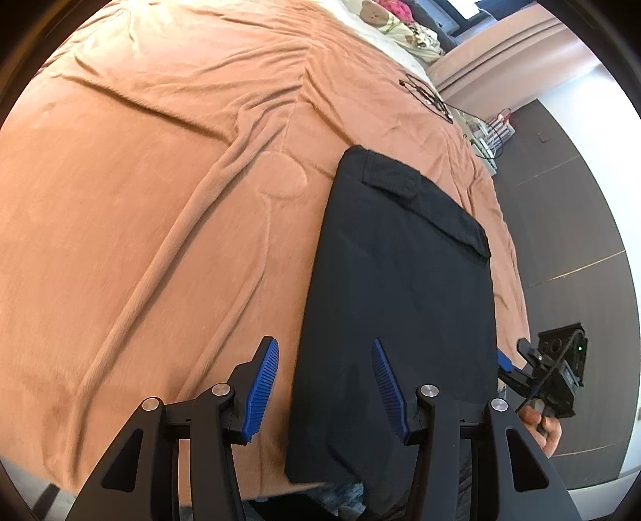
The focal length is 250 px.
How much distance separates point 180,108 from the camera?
0.14 meters

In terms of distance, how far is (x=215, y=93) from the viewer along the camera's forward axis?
15.9 cm

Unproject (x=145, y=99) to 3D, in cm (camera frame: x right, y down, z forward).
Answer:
(-14.6, -14.7, 12.5)

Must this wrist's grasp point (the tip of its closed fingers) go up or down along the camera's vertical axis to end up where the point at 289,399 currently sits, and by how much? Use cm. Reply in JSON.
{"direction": "down", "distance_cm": 3.9}

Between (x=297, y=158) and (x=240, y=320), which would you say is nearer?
(x=240, y=320)

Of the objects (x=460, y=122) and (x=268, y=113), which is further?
(x=460, y=122)

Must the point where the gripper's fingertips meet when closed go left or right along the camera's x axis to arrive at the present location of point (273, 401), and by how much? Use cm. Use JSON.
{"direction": "left", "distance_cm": 2.7}

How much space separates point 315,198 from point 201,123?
4.52 inches

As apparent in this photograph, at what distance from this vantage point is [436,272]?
8.10 inches

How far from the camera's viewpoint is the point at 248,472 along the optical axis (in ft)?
0.34

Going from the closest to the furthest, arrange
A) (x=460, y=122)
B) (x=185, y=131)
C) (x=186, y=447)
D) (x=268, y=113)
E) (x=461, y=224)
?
(x=186, y=447) → (x=185, y=131) → (x=268, y=113) → (x=461, y=224) → (x=460, y=122)

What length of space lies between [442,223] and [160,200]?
0.25 metres

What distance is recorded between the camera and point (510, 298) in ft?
1.55

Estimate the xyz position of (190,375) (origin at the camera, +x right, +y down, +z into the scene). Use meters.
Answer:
(-0.067, 0.052, 0.106)

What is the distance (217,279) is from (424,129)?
0.51 m

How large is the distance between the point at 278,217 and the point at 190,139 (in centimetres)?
9.5

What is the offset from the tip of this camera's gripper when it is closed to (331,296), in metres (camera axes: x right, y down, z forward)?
(0.008, -0.021, 0.023)

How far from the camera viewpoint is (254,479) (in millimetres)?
103

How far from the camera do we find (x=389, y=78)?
0.43 meters

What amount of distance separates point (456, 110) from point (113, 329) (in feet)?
5.85

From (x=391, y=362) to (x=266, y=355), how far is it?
5.0 centimetres

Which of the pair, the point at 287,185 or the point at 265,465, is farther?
the point at 287,185

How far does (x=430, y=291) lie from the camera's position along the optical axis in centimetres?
19.4

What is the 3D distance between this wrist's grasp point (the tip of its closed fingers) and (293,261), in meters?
0.06

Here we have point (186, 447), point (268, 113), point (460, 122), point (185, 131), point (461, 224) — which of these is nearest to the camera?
point (186, 447)

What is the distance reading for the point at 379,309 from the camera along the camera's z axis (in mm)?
165

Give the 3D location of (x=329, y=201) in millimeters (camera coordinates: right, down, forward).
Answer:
(7, -57, 185)
